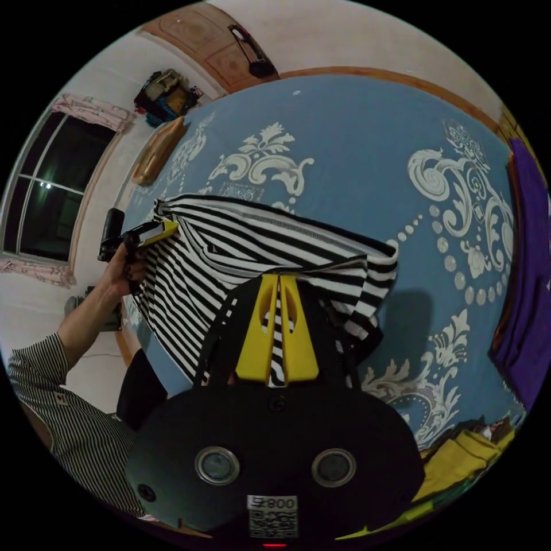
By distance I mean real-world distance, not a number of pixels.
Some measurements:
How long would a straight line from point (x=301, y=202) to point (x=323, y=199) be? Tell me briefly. approx 36 mm
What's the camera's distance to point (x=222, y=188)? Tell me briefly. Close to 325 mm.
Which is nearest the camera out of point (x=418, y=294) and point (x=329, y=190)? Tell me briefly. Point (x=418, y=294).
